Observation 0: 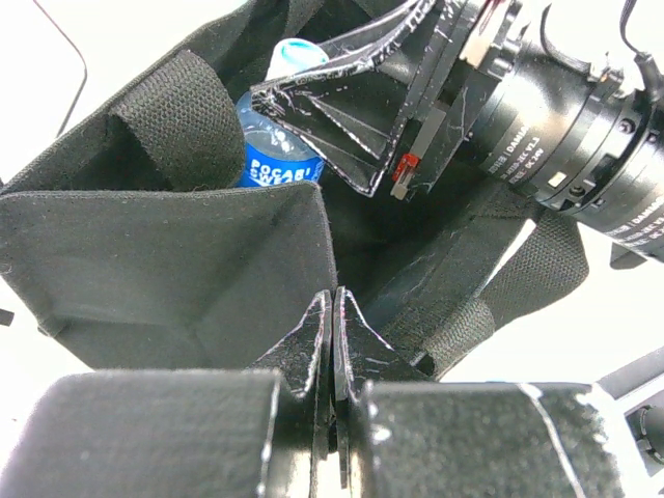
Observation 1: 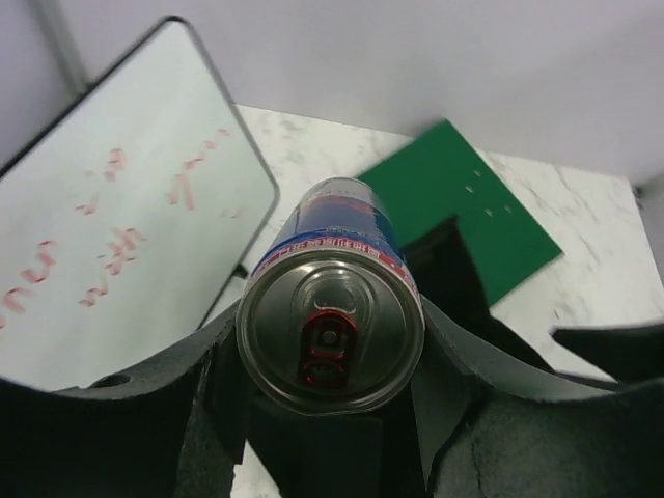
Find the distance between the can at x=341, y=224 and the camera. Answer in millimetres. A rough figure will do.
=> approximately 120 mm
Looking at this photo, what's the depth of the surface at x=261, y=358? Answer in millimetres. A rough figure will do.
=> approximately 112 mm
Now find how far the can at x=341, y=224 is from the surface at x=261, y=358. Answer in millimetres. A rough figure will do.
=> approximately 44 mm
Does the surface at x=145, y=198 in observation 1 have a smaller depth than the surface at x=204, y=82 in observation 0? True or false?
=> false
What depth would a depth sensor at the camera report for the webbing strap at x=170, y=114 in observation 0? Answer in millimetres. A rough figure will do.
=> approximately 173 mm
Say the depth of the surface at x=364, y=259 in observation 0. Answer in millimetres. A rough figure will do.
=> approximately 392 mm
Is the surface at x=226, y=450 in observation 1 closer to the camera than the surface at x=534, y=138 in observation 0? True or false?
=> true
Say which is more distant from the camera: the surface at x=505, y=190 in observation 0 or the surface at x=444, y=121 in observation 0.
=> the surface at x=505, y=190 in observation 0
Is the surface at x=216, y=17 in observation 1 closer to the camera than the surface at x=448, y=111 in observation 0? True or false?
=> false
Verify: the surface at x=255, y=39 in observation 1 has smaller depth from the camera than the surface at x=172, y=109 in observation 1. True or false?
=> false
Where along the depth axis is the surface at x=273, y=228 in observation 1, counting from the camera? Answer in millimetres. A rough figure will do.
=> approximately 659 mm
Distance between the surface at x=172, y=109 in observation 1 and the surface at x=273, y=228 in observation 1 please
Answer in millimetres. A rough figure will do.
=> approximately 256 mm
